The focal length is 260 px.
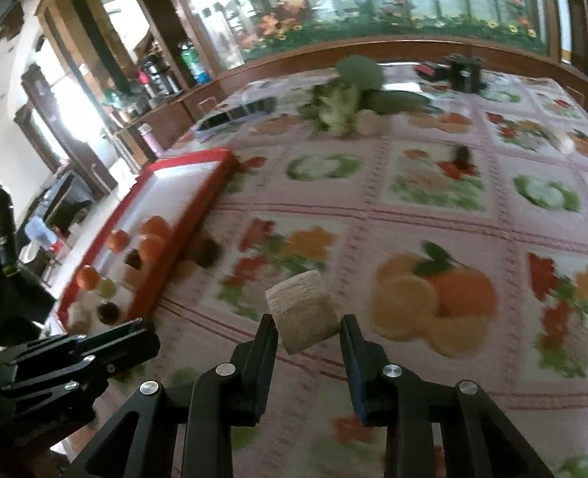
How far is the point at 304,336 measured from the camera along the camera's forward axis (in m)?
0.11

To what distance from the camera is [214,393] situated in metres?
0.06

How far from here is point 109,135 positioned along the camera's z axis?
1.60m

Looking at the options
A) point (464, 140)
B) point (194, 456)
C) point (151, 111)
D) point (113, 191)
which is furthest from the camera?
point (113, 191)

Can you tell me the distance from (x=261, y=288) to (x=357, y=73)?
0.34m

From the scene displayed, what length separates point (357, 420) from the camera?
113 millimetres

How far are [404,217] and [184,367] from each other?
209 mm

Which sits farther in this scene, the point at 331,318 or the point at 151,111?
the point at 151,111

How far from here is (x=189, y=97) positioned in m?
1.24

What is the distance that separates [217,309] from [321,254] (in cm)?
9.3

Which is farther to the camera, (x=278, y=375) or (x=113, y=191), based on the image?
(x=113, y=191)

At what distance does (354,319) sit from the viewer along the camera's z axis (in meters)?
0.11

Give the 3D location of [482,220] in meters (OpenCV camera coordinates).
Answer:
(0.148, -0.017, 0.162)

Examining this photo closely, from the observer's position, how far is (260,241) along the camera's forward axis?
0.22 m

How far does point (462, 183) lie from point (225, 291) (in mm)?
226

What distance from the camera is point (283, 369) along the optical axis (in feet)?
0.48

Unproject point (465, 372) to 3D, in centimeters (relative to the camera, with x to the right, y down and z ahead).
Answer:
(9.7, 7.5, 10.7)

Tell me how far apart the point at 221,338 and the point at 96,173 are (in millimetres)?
3871

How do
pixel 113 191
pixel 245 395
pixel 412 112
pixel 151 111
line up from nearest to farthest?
1. pixel 245 395
2. pixel 412 112
3. pixel 151 111
4. pixel 113 191

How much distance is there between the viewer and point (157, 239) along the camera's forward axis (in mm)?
236

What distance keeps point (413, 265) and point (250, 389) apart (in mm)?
136

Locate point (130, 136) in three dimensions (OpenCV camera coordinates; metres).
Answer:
(-1.336, -0.852, 1.666)

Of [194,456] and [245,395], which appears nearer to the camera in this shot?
[194,456]
